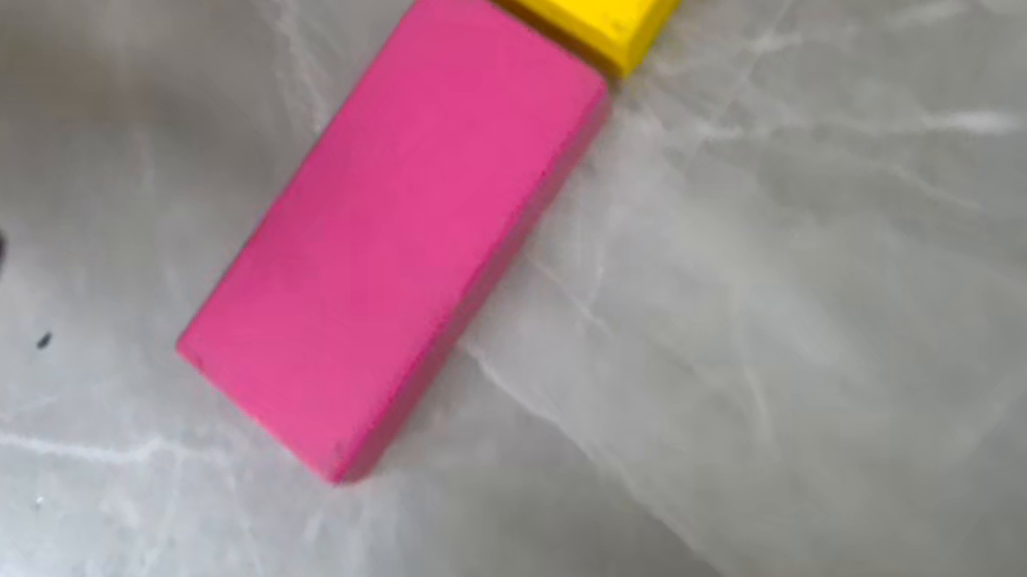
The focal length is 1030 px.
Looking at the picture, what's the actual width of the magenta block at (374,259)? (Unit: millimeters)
29 mm

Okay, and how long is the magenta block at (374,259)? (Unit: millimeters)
59 mm

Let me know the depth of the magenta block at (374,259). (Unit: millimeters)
134 mm

